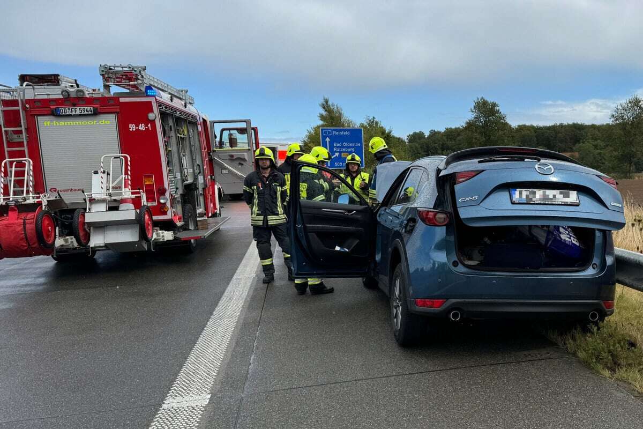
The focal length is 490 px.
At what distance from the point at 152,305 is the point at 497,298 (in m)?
4.04

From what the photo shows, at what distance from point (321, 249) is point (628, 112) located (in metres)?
57.5

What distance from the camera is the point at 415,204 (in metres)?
4.05

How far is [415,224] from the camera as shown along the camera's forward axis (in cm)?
383

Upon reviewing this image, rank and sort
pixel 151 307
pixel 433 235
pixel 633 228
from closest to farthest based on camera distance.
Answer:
pixel 433 235, pixel 151 307, pixel 633 228

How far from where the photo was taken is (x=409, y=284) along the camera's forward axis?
12.1 ft

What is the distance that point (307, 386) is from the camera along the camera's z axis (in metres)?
3.47

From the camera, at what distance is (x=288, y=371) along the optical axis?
375 cm

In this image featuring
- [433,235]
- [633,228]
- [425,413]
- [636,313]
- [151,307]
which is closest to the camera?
[425,413]

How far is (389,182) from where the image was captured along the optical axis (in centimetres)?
636

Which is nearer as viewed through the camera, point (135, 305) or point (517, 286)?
point (517, 286)

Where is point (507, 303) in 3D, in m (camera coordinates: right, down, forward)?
(1.31, 0.63, 3.44)

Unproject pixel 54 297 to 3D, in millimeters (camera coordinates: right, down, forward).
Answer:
(-3501, 1085, 6414)

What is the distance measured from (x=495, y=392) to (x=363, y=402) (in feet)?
2.93

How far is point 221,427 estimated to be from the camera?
9.71ft

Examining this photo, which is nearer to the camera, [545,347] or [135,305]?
[545,347]

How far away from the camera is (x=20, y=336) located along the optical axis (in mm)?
4898

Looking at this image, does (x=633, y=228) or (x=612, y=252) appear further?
(x=633, y=228)

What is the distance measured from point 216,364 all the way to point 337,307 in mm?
1830

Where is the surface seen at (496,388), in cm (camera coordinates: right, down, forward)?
(119, 118, 332)

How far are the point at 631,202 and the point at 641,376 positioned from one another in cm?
918

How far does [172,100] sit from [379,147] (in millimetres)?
3964

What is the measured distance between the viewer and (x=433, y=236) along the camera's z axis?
11.8 feet
